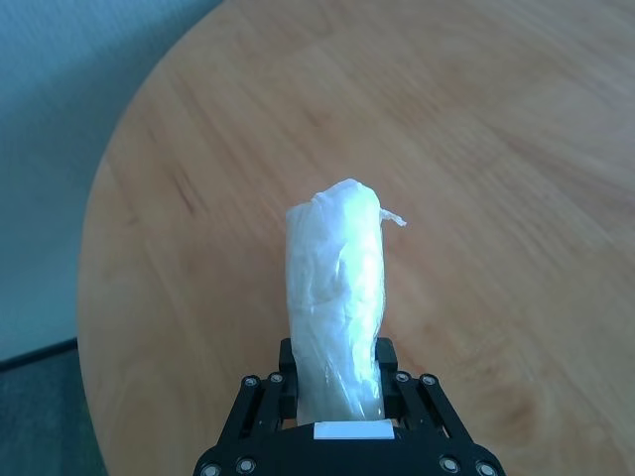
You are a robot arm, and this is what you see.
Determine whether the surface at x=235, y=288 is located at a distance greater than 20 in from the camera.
No
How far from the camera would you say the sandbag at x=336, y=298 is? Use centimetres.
Roughly 15.5 cm
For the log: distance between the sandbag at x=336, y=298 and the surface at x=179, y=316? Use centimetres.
Roughly 10.5 cm
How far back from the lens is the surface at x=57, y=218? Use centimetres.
Roughly 57.5 cm
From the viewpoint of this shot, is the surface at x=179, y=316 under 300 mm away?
Yes
